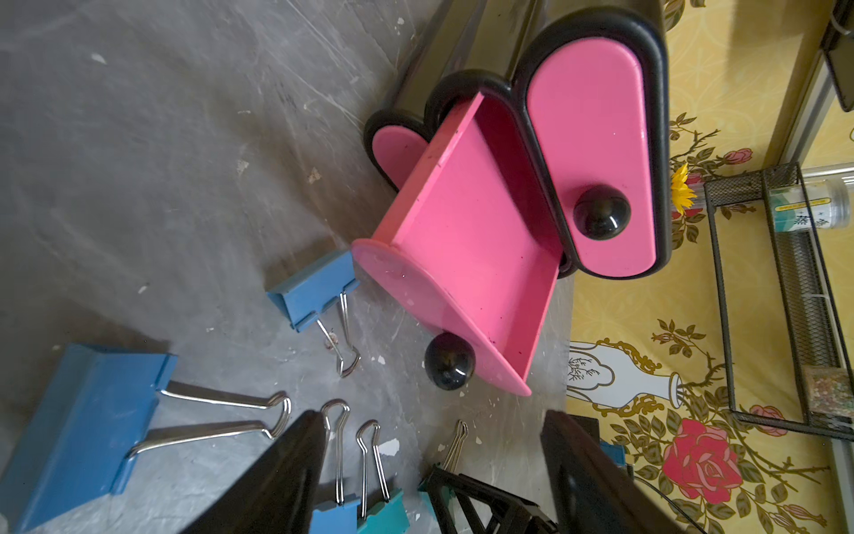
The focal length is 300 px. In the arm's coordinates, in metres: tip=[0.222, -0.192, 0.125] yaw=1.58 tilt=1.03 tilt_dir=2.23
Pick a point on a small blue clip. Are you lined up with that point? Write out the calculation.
Small blue clip: pixel (314, 291)
Where the gripper would land if lowered straight down: (260, 367)
Error right in the picture ≈ 0.021 m
Error up in the picture ≈ 0.040 m
Picture right, in the arm's axes = (cos(yaw), sin(yaw)) = (cos(1.58), sin(1.58)) = (-0.009, 1.000)
Picture up, in the arm's axes = (-sin(yaw), cos(yaw)) = (-1.000, -0.009)
Move = error right * picture right + error up * picture up = 0.021 * (-0.009, 1.000) + 0.040 * (-1.000, -0.009) = (-0.040, 0.021) m
Target = tip + move = (0.222, -0.192) + (-0.040, 0.021) = (0.182, -0.171) m
Length of the move = sqrt((-0.040)^2 + 0.021^2) = 0.045 m
Lined up (within 0.02 m)? 0.045 >= 0.02, so no
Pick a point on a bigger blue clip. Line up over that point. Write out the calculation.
Bigger blue clip: pixel (87, 416)
Where the gripper would land if lowered straight down: (260, 367)
Error right in the picture ≈ -0.065 m
Error up in the picture ≈ 0.001 m
Picture right, in the arm's axes = (cos(yaw), sin(yaw)) = (cos(1.58), sin(1.58)) = (-0.009, 1.000)
Picture up, in the arm's axes = (-sin(yaw), cos(yaw)) = (-1.000, -0.009)
Move = error right * picture right + error up * picture up = -0.065 * (-0.009, 1.000) + 0.001 * (-1.000, -0.009) = (0.000, -0.065) m
Target = tip + move = (0.222, -0.192) + (0.000, -0.065) = (0.222, -0.257) m
Length of the move = sqrt(0.000^2 + (-0.065)^2) = 0.065 m
Lined up already (within 0.02 m)? 0.065 >= 0.02, so no
